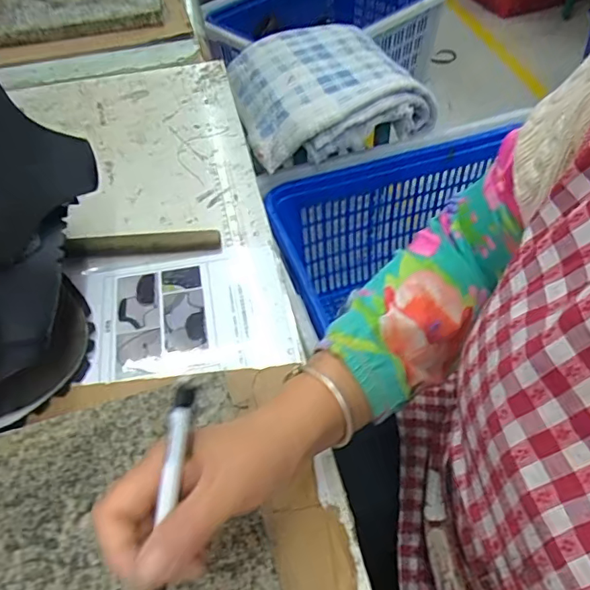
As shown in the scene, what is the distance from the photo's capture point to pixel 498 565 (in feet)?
0.799

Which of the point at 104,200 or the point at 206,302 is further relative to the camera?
the point at 104,200

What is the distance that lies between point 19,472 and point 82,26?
0.795m

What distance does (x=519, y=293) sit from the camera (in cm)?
24.7

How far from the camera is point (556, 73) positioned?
97.57 inches

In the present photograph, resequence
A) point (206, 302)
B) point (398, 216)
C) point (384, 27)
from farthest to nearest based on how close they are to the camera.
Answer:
point (384, 27) → point (398, 216) → point (206, 302)

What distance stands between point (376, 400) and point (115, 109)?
611 millimetres

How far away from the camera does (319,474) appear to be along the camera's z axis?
1.277 feet

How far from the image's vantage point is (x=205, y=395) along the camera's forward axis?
0.415 metres

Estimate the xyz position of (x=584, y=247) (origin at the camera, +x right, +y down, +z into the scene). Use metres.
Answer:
(0.124, -0.020, 0.222)

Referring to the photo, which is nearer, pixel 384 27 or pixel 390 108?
pixel 390 108

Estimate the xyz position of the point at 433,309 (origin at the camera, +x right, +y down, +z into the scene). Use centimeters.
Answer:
(9.9, 1.0, 37.2)

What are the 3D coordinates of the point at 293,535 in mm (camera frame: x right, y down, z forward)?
(-1, 170, 368)

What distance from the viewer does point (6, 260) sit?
0.415 m

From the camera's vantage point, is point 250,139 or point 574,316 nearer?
point 574,316

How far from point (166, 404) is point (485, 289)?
0.261 meters

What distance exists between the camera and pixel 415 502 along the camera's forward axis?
17.33 inches

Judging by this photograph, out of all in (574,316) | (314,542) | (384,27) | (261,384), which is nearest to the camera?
(574,316)

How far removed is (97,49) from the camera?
2.854 ft

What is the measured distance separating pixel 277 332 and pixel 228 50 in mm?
1449

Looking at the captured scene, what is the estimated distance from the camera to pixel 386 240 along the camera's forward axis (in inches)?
55.48

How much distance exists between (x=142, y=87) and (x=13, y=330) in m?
0.516

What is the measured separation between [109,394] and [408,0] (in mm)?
2009
